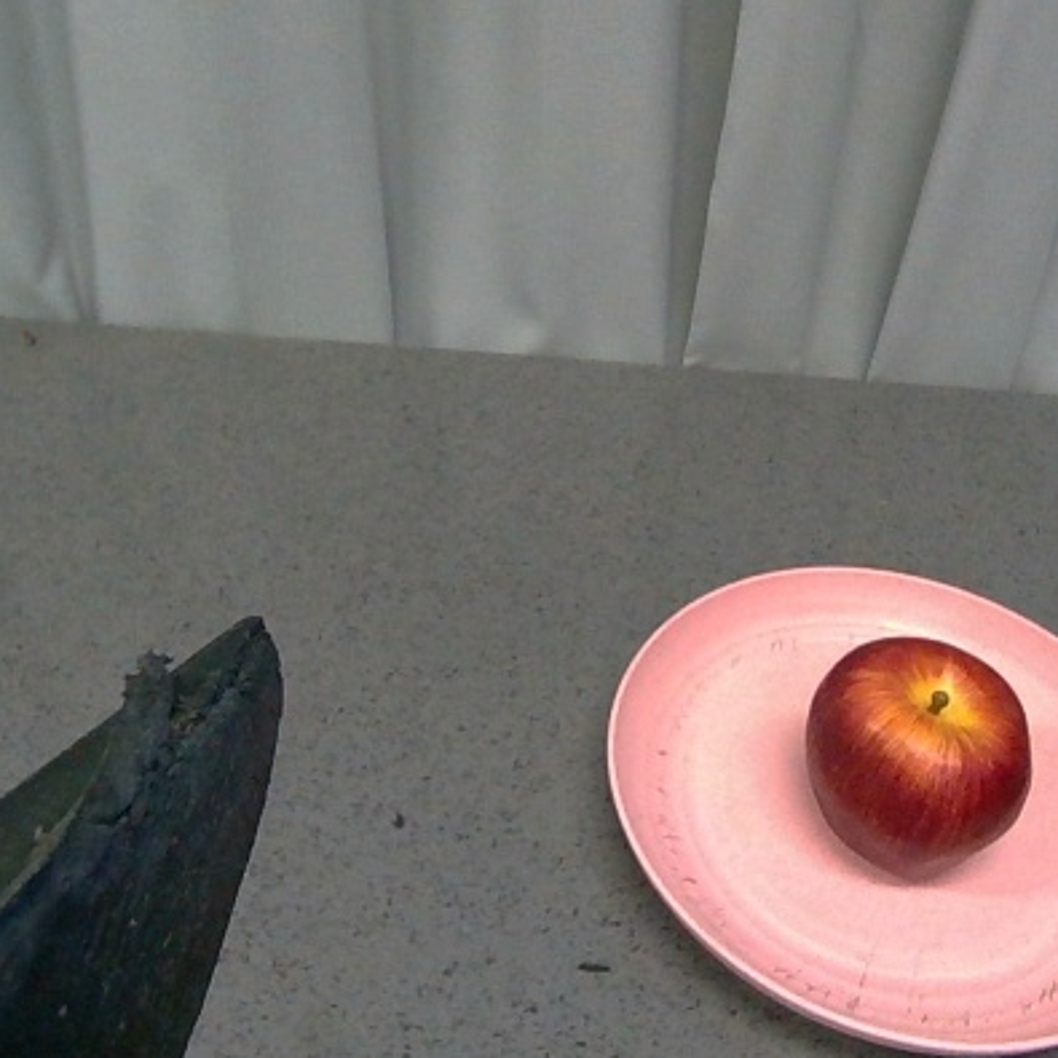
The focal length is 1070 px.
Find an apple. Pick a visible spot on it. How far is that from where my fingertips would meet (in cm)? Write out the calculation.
Where the fingertips would meet: pixel (725, 657), depth ≈ 10.2 cm
Apple: pixel (914, 729), depth ≈ 36.9 cm
Ahead = object depth − fingertip depth = 36.9 − 10.2 = 26.7 cm
Right of the fingertips ≈ 9.3 cm
Down from the fingertips ≈ 7.4 cm
Straight-line distance = √(ahead² + right² + down²) = √(26.7² + 9.3² + 7.4²) = 29.2 cm
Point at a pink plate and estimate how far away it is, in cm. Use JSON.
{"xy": [1056, 930], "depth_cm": 38.2}
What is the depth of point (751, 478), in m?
0.62
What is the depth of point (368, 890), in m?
0.39
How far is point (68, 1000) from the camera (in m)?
0.07
